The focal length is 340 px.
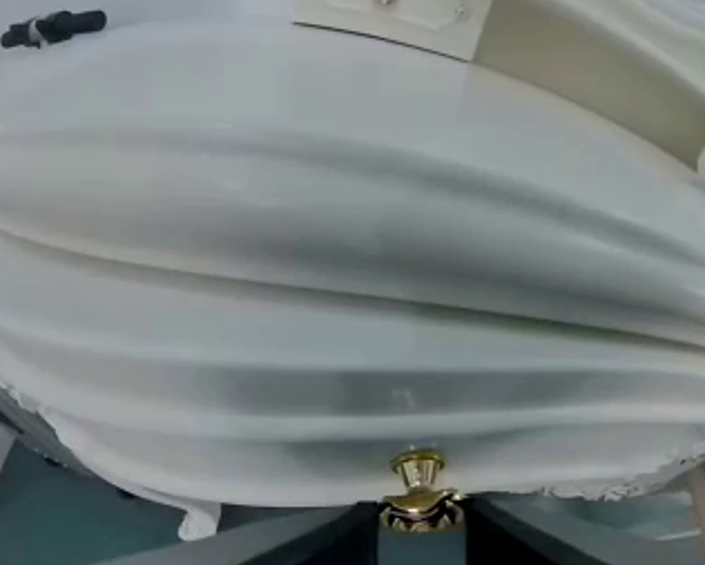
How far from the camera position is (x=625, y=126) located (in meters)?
0.286

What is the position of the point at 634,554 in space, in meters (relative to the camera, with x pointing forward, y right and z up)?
(0.038, 0.054, -0.054)

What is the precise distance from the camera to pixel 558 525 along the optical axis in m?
0.059

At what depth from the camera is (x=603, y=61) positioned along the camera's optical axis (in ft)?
0.820

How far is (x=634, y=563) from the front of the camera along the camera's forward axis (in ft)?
0.118

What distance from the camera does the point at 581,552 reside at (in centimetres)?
4.5

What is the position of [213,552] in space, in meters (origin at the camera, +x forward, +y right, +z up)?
(0.060, -0.034, -0.057)

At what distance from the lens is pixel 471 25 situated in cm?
25.7

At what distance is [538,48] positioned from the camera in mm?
265

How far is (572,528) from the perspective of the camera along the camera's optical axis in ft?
0.182

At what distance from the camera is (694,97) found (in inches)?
8.85
